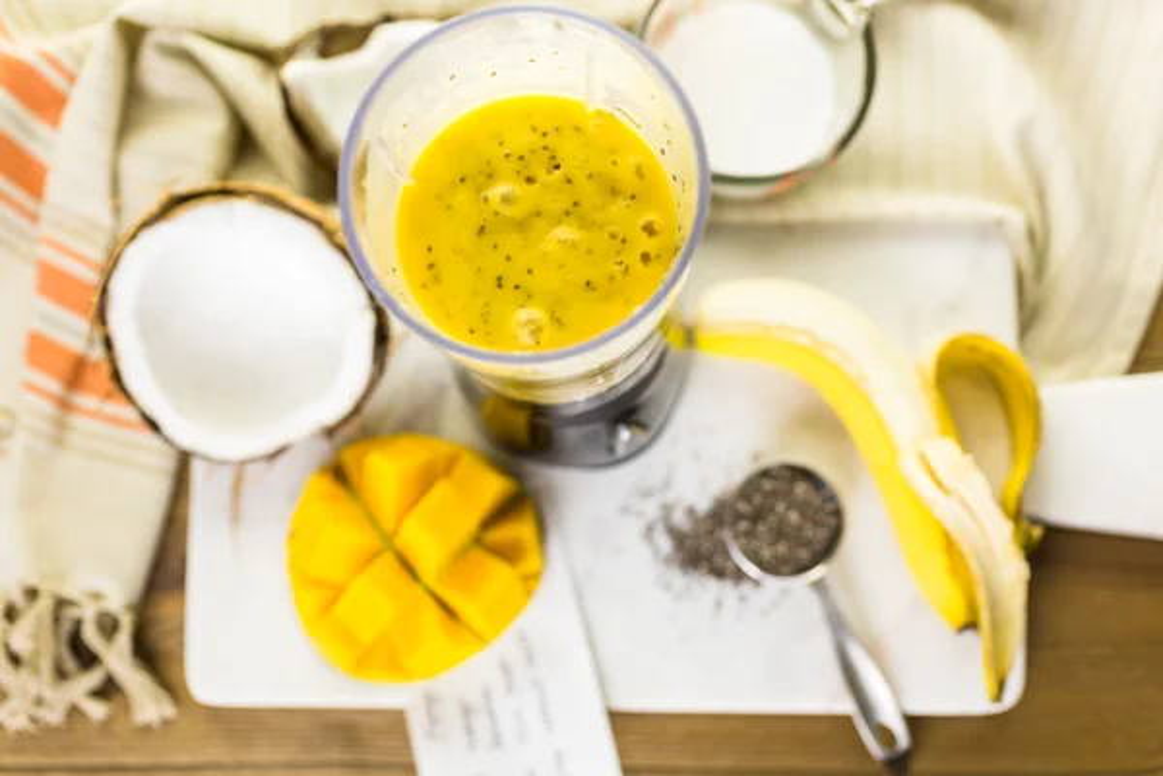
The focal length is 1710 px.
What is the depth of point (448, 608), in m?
0.616
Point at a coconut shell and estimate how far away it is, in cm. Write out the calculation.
Location: (225, 193)
Opposite edges: (105, 262), (384, 313)
Apparent size = sqrt((384 - 105)**2 + (313 - 262)**2) = 284 px
Actual size ~ 9.9 cm
Depth = focal length * actual size / apparent size = 1710 * 9.9 / 284 = 59.6 cm
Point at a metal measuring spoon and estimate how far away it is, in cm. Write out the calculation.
Location: (805, 563)
Opposite edges: (758, 474), (902, 761)
Apparent size = sqrt((902 - 758)**2 + (761 - 474)**2) = 321 px
Actual size ~ 11.8 cm
Depth = focal length * actual size / apparent size = 1710 * 11.8 / 321 = 62.9 cm
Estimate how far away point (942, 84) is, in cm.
66.4
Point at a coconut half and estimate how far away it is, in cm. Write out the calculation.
Location: (241, 321)
Opposite edges: (125, 239), (357, 406)
Apparent size = sqrt((357 - 125)**2 + (406 - 239)**2) = 286 px
Actual size ~ 10.3 cm
Depth = focal length * actual size / apparent size = 1710 * 10.3 / 286 = 61.6 cm
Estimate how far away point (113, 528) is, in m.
0.649
